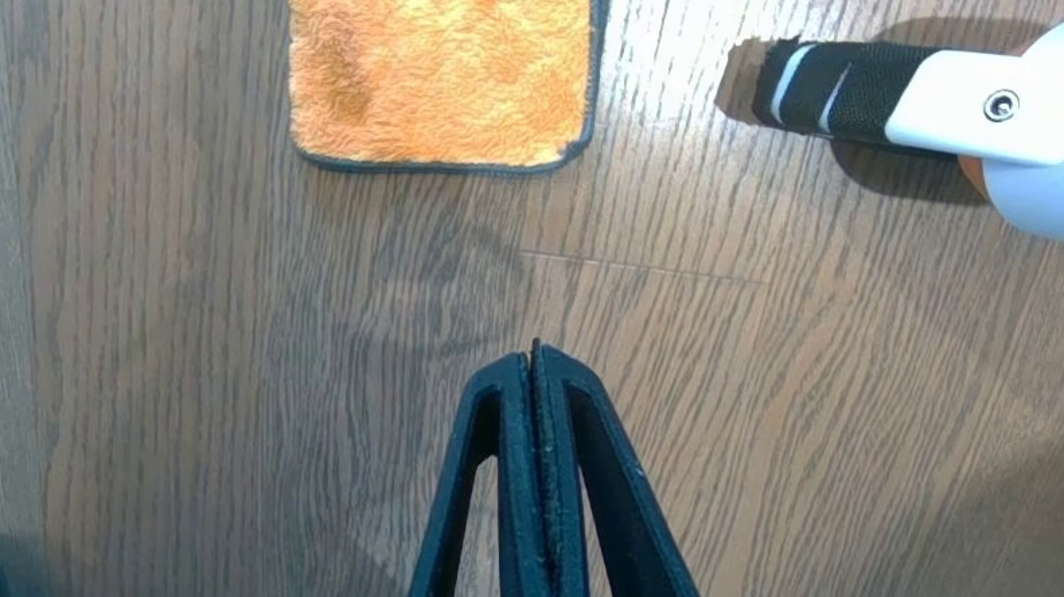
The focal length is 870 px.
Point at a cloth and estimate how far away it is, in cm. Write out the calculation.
Pixel: (440, 39)
Endpoints: (289, 49), (600, 49)
Apparent size = 600 - 289 = 311 px
Actual size: about 14.0 cm
Distance from the camera = focal length * actual size / apparent size = 870 * 14.0 / 311 = 39.2 cm
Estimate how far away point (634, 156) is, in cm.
41.1
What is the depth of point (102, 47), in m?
0.40
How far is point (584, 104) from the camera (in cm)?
39.6
